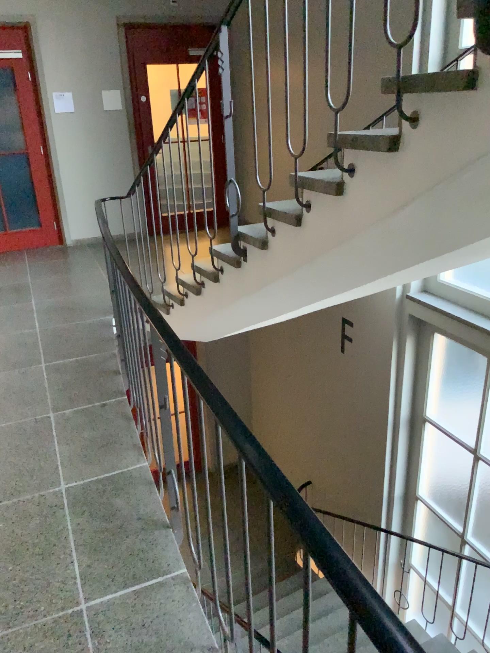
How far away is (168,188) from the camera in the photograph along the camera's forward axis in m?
3.28

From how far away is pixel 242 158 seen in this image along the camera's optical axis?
248cm

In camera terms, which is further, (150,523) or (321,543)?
(150,523)

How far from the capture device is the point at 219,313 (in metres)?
3.44

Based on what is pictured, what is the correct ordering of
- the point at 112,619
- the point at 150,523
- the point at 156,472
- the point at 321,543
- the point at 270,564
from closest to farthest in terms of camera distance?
the point at 321,543, the point at 270,564, the point at 112,619, the point at 150,523, the point at 156,472

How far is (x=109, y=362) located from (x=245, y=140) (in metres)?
1.75

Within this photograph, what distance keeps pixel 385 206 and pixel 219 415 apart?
95 cm

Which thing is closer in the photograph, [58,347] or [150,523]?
[150,523]

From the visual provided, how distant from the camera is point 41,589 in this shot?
1883mm

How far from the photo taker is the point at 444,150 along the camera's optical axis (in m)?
1.48

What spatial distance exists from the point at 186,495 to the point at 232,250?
55.4 inches

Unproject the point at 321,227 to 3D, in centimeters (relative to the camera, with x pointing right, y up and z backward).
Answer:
(31, 36, -214)

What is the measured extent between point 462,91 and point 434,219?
0.44 m

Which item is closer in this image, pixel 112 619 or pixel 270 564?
pixel 270 564

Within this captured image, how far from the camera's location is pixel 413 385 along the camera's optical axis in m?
4.84

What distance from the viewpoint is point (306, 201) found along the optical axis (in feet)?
7.29

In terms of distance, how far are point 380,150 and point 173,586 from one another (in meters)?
1.61

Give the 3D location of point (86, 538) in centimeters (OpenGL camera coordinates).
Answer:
(-61, -84, -209)

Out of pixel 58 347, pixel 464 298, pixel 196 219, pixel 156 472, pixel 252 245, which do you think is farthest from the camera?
pixel 464 298

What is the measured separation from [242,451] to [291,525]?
0.21 m

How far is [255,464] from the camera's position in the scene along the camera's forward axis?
1.07m

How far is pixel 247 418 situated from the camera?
16.0 feet

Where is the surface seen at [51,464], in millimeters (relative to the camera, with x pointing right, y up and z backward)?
(-903, -679, -2541)
